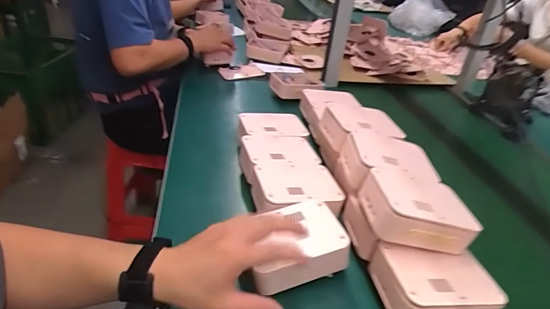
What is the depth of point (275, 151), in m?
0.638
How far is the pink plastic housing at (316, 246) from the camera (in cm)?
47.7
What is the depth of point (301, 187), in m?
0.553
